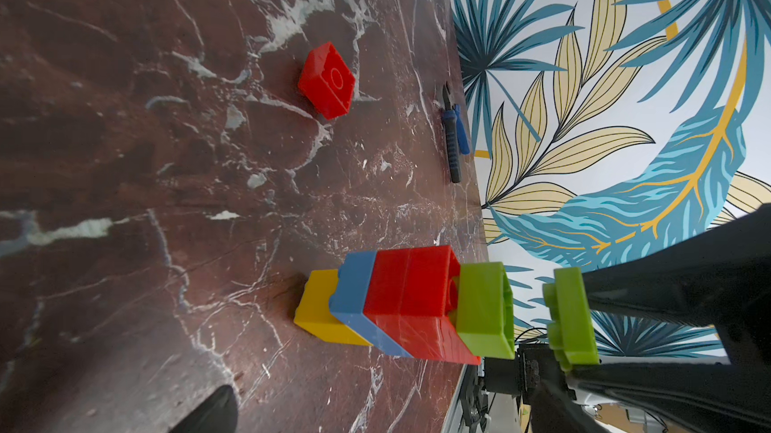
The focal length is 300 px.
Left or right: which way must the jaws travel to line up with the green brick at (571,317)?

Confirmed: right.

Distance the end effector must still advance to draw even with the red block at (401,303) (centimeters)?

3.9 cm or so.

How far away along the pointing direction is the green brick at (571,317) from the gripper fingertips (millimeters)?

Close to 23 mm.

